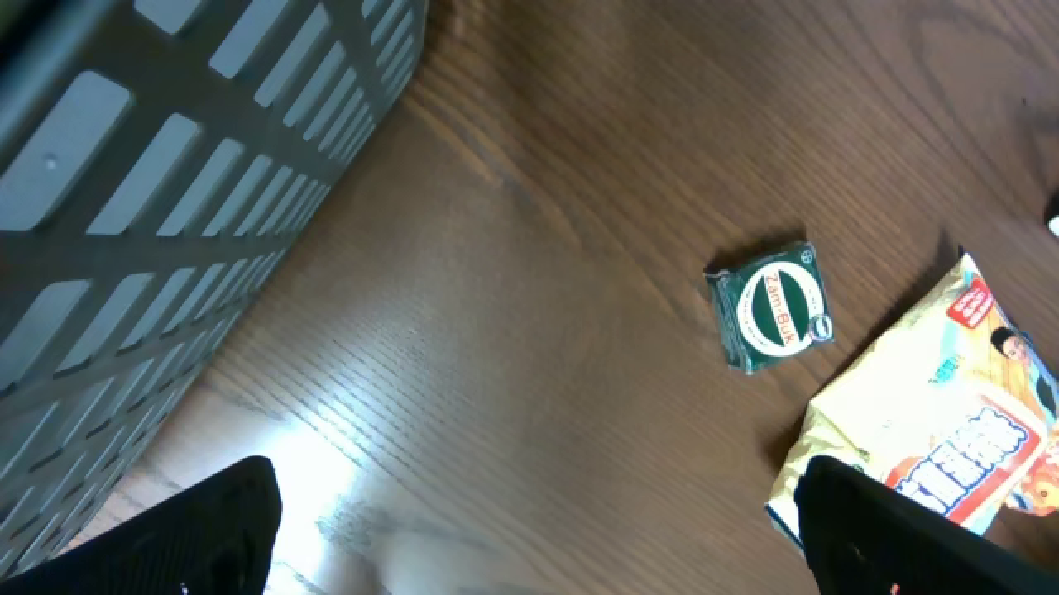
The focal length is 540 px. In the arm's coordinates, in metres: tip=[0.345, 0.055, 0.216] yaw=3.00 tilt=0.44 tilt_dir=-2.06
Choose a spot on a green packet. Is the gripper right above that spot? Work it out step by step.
Green packet: pixel (770, 298)
Where the gripper would land: (469, 339)
Error right in the picture ≈ 0.173 m
Error up in the picture ≈ 0.026 m
Picture right, in the arm's axes = (cos(yaw), sin(yaw)) = (cos(3.00), sin(3.00)) = (-0.990, 0.141)
Picture up, in the arm's axes = (-sin(yaw), cos(yaw)) = (-0.141, -0.990)
Move = error right × picture right + error up × picture up = 0.173 × (-0.990, 0.141) + 0.026 × (-0.141, -0.990) = (-0.175, -0.001) m
Goal = tip + move = (0.345, 0.055) + (-0.175, -0.001) = (0.170, 0.054) m
Distance to move = √((-0.175)² + (-0.001)²) = 0.175 m
Lined up (within 0.02 m)? 0.175 ≥ 0.02, so no
